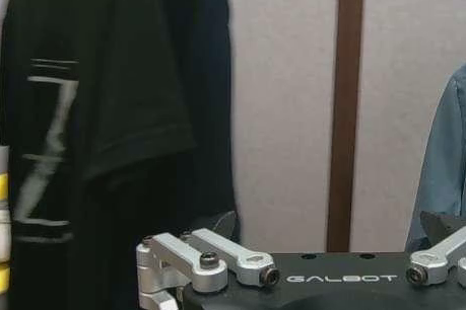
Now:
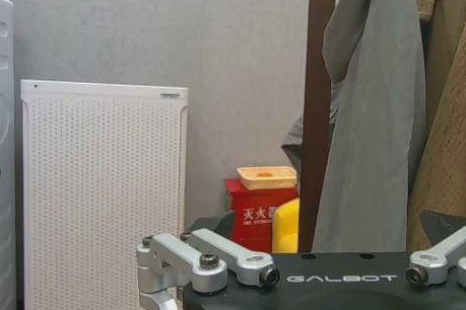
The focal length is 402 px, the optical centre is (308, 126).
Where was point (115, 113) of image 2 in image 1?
out of view
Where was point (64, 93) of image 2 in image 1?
out of view
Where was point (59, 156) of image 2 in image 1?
out of view
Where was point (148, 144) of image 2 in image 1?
out of view
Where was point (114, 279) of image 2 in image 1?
out of view
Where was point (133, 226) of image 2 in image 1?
out of view
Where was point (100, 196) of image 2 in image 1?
out of view
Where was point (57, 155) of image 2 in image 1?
out of view
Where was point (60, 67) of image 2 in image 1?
out of view
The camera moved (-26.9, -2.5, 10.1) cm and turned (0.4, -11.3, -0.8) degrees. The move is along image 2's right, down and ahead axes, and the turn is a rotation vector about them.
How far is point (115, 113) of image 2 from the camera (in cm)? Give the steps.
Same point in image 1: out of view, so can't triangulate
Depth by eye ≈ 149.8 cm
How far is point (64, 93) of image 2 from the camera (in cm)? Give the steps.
Same point in image 1: out of view, so can't triangulate
Depth by eye ≈ 142.5 cm
